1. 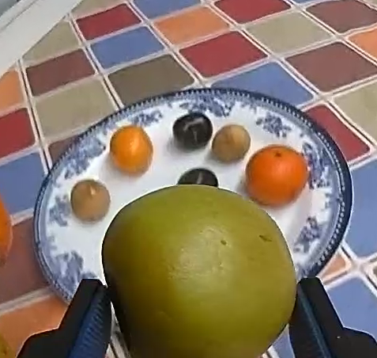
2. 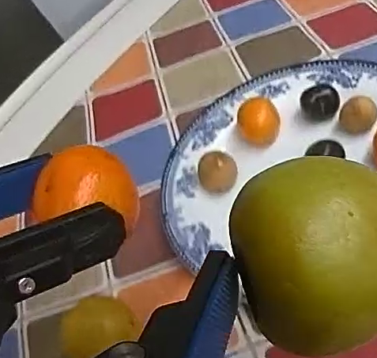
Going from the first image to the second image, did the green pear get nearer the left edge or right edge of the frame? right edge
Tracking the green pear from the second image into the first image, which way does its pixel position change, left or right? left
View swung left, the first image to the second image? yes
